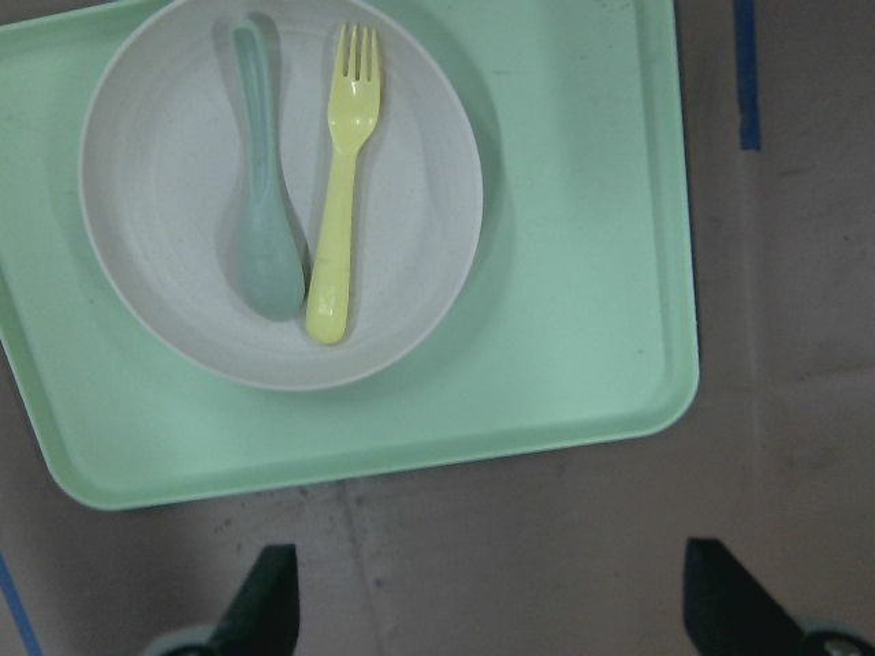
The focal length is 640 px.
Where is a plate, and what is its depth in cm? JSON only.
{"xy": [162, 142], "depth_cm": 31.9}
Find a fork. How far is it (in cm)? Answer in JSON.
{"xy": [353, 99], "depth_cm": 30.7}
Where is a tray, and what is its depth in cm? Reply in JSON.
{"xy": [563, 347], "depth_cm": 34.9}
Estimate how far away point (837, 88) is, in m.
0.31
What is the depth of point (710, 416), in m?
0.36
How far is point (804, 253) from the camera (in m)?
0.33
